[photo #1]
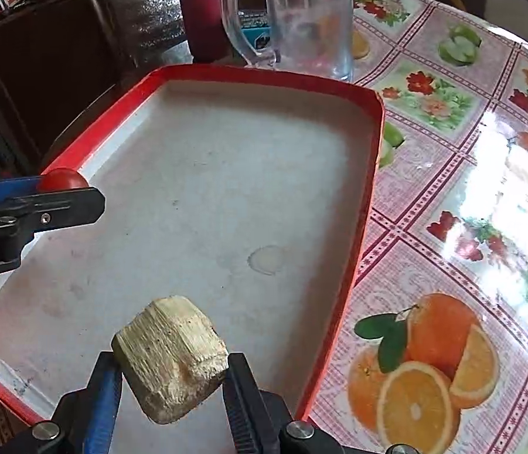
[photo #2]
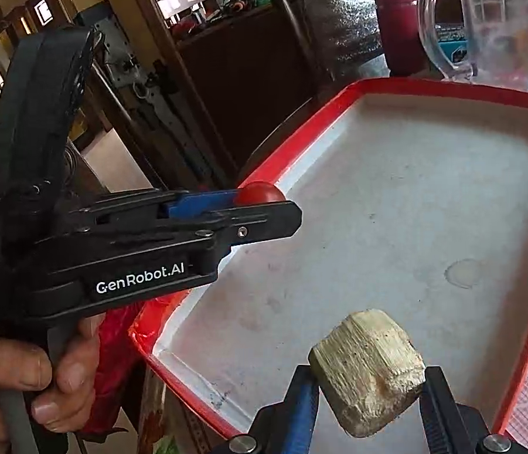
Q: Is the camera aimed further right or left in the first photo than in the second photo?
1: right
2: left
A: 1
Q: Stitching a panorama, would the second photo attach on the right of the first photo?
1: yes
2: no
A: 2
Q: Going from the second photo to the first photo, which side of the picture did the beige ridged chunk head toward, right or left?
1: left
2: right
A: 1
